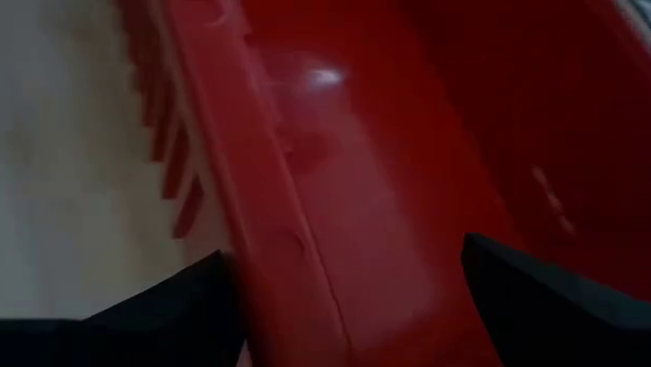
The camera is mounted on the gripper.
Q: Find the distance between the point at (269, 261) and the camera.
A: 3 inches
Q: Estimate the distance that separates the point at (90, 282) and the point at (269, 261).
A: 9 inches
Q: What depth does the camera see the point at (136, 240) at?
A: 11 inches
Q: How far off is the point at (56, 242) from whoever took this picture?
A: 10 inches
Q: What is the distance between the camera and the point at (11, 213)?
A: 10 inches
